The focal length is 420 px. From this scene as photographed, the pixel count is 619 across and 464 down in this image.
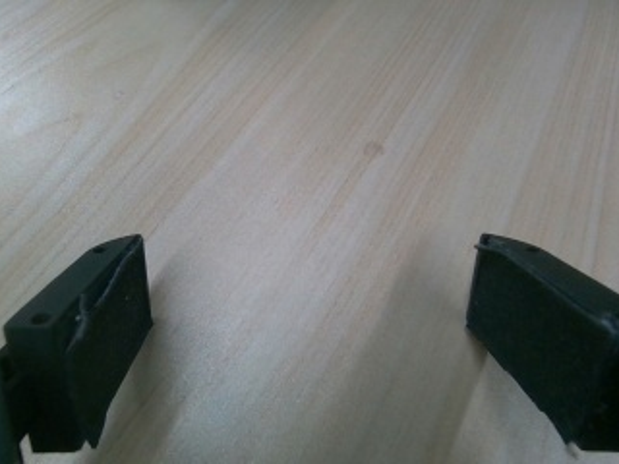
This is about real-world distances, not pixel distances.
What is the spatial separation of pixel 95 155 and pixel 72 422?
0.285 ft

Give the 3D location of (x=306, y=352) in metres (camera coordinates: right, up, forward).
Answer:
(-0.001, -0.029, 0.103)

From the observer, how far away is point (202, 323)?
4.07 inches

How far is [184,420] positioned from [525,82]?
0.503 ft

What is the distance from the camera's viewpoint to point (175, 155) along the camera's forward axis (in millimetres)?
126

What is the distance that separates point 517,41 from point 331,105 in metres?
0.079

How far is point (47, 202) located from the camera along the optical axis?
0.114 m

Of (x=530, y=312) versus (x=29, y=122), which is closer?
(x=530, y=312)

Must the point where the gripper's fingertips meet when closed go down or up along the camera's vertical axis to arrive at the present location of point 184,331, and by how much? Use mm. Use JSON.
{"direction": "down", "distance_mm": 17}

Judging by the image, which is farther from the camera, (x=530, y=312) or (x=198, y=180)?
(x=198, y=180)

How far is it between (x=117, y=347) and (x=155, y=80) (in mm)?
99

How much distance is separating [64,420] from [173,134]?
91 millimetres

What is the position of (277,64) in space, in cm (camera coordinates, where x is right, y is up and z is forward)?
(-1.2, 5.9, 14.8)

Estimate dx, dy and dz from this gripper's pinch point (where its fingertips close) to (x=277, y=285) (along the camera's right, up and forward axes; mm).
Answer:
(-7, -6, -4)

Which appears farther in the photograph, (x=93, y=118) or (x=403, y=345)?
(x=93, y=118)

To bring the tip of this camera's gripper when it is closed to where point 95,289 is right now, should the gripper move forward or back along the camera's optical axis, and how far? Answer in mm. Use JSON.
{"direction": "back", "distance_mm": 45}

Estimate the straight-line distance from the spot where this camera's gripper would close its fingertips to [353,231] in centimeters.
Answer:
1.7

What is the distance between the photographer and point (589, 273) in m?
0.120

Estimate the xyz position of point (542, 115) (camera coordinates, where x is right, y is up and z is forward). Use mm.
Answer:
(77, 39, 146)

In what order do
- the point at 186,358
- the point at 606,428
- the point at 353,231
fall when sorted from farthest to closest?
the point at 353,231
the point at 186,358
the point at 606,428

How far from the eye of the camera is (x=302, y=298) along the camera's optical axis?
0.358ft

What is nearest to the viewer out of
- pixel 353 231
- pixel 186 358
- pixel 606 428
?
pixel 606 428

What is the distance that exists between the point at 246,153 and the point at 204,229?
0.029 m

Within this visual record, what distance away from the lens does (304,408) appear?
0.097 meters

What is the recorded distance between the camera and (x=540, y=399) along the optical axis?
0.073m

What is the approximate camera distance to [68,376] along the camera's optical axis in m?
0.059

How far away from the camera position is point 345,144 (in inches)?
5.28
